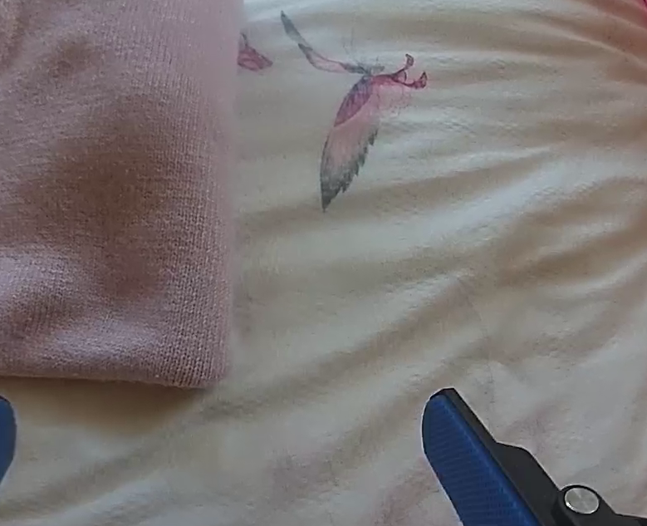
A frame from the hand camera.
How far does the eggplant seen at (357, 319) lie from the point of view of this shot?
Eggplant not found

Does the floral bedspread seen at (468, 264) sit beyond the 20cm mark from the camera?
Yes

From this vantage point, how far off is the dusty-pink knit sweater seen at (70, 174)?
21.7cm

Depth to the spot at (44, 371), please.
21.3cm

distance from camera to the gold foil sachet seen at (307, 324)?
Not in this picture

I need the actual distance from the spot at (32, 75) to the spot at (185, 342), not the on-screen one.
16.5cm

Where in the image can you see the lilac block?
Can't see any lilac block

